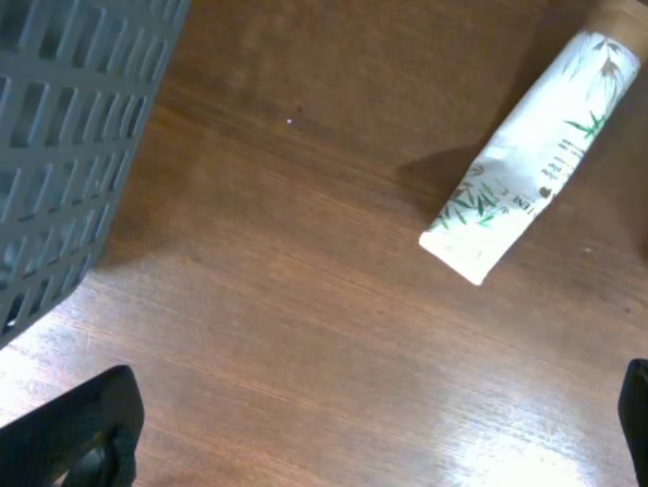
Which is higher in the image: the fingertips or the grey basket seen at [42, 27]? The grey basket seen at [42, 27].
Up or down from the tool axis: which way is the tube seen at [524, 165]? down
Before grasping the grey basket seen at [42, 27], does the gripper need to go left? Yes.
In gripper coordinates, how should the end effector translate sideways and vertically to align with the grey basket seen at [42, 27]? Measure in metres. left by 0.126 / up by 0.057
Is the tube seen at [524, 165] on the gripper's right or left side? right
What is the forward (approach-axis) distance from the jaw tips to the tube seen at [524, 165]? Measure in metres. 0.247
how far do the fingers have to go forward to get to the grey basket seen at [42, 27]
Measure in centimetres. 11.9
